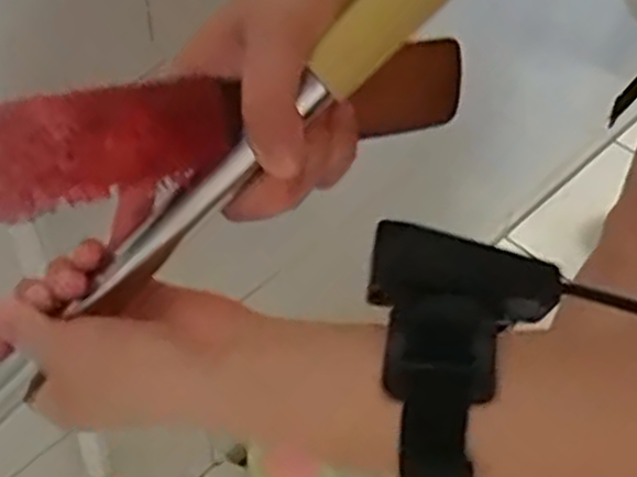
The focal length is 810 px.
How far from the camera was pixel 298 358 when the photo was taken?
0.275 m

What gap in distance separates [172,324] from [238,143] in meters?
0.076

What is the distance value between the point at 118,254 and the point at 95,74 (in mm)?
170

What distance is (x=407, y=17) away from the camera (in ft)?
1.034

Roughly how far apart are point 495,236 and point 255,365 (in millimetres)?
1123

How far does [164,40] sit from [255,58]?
0.632 ft

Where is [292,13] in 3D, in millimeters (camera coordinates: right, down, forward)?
(-11, -84, 314)

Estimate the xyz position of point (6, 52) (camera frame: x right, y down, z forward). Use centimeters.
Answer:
(-15.9, -9.4, 41.2)

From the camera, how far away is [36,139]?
284 mm

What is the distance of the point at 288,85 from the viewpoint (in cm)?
31.0

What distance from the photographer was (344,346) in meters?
0.277

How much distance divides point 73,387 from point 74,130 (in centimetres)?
9.6

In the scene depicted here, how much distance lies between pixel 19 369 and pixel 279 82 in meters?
0.166

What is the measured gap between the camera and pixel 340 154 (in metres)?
0.339

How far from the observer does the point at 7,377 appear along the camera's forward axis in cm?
34.1

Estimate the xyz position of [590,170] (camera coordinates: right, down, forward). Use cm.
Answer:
(45.2, -10.9, 141.5)

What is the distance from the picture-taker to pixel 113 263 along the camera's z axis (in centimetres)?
33.0

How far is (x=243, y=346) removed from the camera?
0.280 meters
